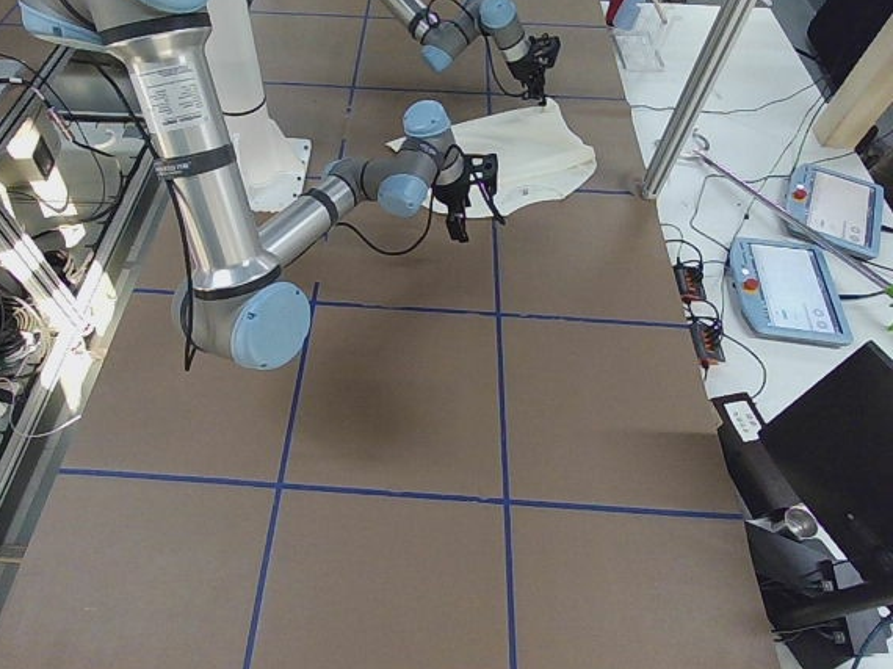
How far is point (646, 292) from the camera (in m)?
1.270
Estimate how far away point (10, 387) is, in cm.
189.6
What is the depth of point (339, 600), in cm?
91.3
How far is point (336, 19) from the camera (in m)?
1.945
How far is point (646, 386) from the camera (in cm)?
113.6
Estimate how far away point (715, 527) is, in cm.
97.6
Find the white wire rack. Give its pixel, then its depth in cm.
(639, 46), 200.9 cm
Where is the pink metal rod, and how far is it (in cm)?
(795, 216), 150.2 cm
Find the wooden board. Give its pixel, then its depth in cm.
(864, 99), 159.1 cm
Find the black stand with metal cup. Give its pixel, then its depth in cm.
(823, 618), 95.4 cm
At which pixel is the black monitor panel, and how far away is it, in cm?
(834, 437), 86.1 cm
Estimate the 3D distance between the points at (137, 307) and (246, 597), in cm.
65.0
